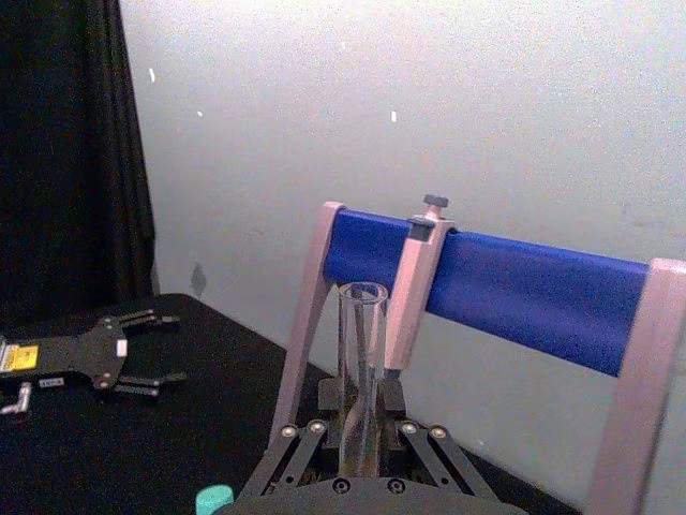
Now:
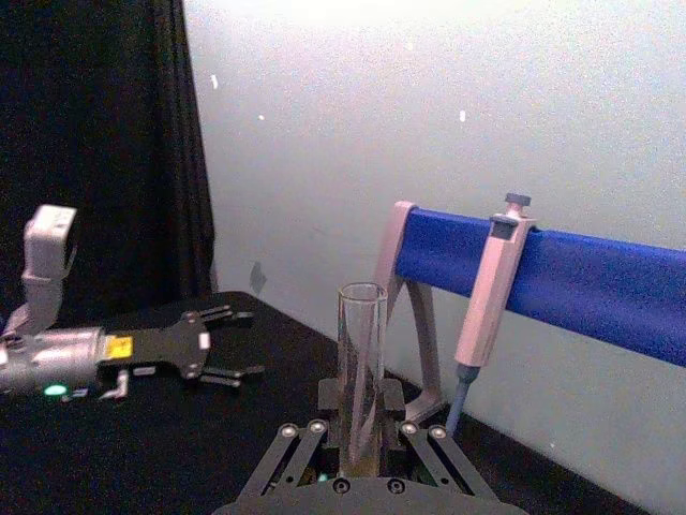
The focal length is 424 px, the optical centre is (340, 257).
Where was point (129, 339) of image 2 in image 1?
[34, 348]
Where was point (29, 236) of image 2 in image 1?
out of view
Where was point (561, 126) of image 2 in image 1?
[485, 128]
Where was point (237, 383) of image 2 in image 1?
[155, 392]
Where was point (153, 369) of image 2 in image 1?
[61, 380]
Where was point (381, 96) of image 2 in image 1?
[316, 94]
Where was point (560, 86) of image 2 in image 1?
[483, 89]
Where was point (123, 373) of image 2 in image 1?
[26, 386]
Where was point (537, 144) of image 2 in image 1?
[463, 146]
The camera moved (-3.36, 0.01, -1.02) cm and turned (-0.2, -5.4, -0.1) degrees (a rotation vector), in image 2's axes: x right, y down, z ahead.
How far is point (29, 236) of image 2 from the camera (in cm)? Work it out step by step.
Match in image 1: out of view, so can't triangulate
Estimated depth ≈ 29.2 cm
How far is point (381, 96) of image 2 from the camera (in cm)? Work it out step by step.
Match in image 1: (316, 94)
Lens distortion: small
With the camera's turn undone = (316, 94) rotated by (0.2, 5.4, 0.1) degrees = (356, 92)
Parallax in x = 356 - 381 = -25 px
Pixels from centre = 356 - 340 = 16 px
Depth = (focal length × move right - pixels from centre × move ahead) / parallax = (424 × (-3.36) - 16 × (-1.02)) / (-25) = (-1424.64 - (-16.32)) / (-25) = -1408.32 / (-25) = 56.3 cm
